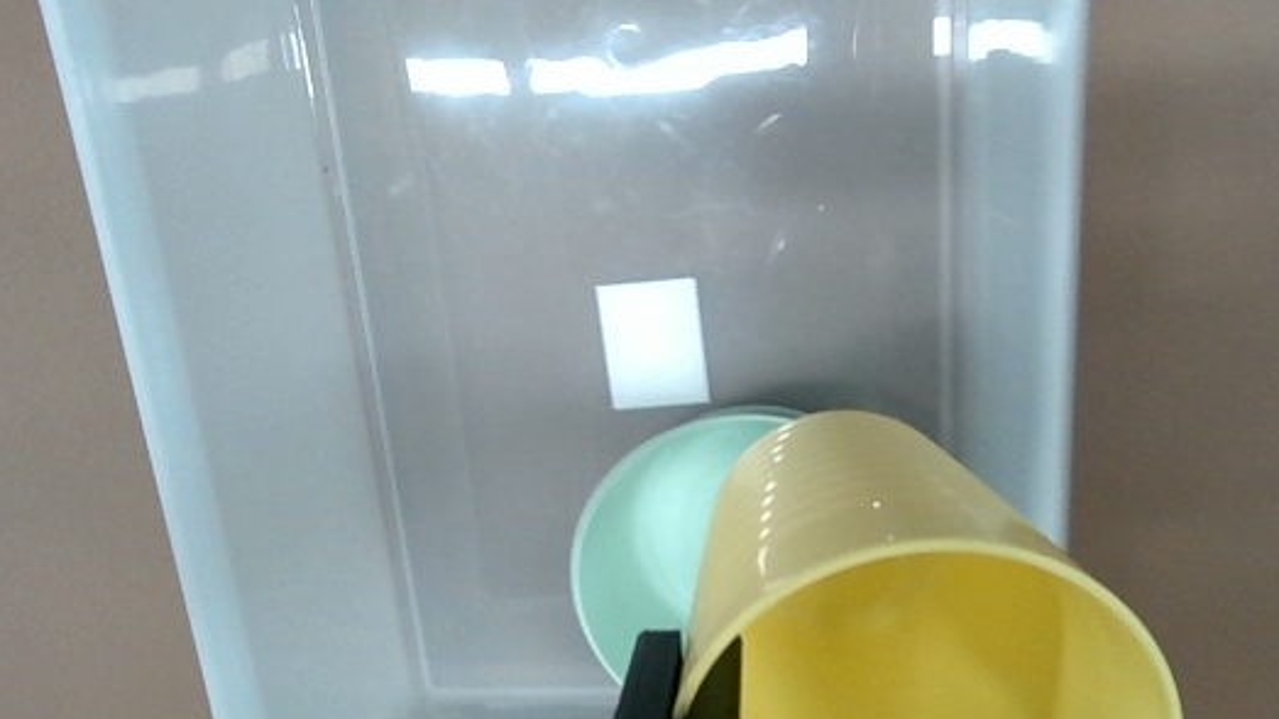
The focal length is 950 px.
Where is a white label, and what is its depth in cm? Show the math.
Pixel: (651, 343)
Edge pixels: (646, 283), (659, 407)
Apparent span = √((659 - 646)² + (407 - 283)²) = 125 px
Physical span ≈ 4.6 cm
Depth = focal length × physical span / apparent span = 950 × 4.6 / 125 = 35.0 cm
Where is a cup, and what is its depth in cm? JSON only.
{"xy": [935, 646], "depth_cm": 20.7}
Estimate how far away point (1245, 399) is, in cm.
33.3
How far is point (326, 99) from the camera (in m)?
0.326
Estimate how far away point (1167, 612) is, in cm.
35.6
